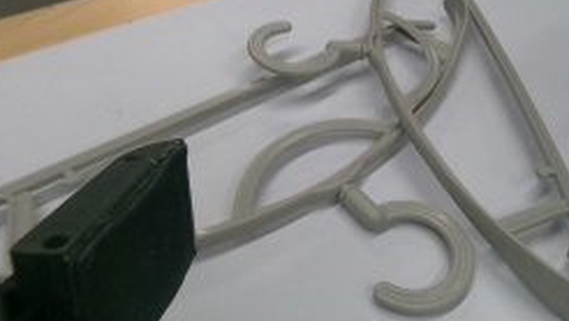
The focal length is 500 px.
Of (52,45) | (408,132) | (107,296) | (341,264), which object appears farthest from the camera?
(52,45)

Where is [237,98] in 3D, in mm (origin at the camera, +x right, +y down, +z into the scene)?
(-30, -41, 334)

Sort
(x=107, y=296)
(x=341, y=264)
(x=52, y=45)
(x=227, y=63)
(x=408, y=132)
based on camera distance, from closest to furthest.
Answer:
(x=107, y=296) → (x=341, y=264) → (x=408, y=132) → (x=227, y=63) → (x=52, y=45)

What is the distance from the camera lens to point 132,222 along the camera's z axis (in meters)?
0.077

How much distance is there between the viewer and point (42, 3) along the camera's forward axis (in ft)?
5.181

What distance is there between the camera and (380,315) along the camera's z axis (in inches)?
9.28

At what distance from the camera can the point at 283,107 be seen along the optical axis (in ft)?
1.110

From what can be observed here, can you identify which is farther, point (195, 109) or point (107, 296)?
point (195, 109)

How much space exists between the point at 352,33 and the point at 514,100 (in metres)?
0.138

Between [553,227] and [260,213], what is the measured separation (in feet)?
0.534

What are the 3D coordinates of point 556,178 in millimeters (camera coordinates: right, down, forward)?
(162, 11, 284)

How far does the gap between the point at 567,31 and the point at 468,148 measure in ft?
0.633

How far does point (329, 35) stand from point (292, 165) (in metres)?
0.145

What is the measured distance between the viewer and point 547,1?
0.441m

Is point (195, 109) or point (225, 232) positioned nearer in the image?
point (225, 232)

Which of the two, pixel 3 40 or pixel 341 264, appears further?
pixel 3 40

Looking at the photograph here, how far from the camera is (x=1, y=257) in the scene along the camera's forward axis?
0.859 feet

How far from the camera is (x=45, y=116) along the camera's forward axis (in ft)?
1.091

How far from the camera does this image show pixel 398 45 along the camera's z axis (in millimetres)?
390

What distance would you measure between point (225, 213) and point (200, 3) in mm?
223

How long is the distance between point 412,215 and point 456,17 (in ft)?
0.689

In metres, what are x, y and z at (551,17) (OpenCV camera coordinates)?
(0.241, -0.129, 0.422)

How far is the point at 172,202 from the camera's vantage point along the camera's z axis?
8.9 cm
